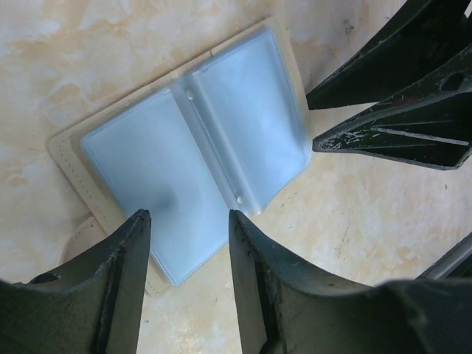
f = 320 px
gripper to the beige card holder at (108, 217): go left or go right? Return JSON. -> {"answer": "left"}
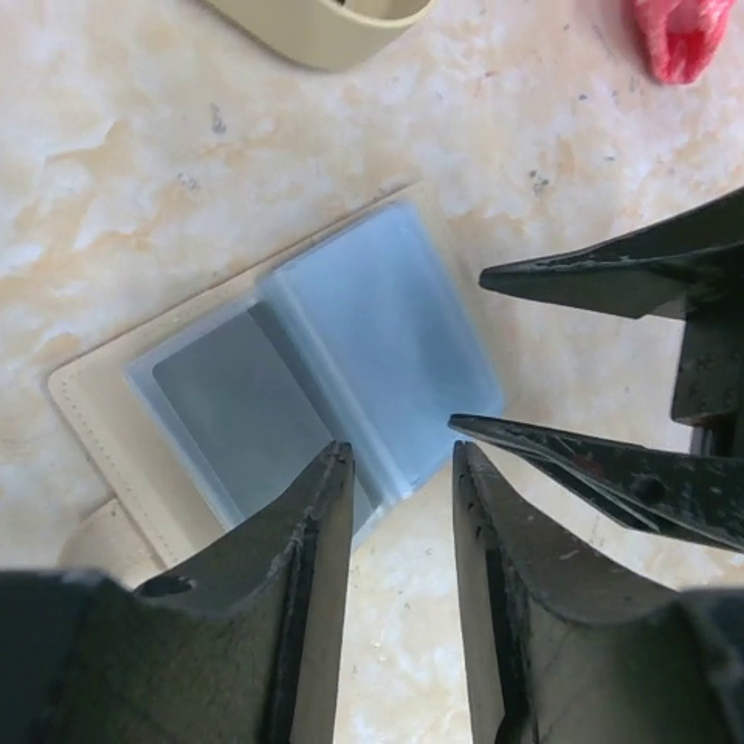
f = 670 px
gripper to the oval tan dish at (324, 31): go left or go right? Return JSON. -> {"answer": "left"}
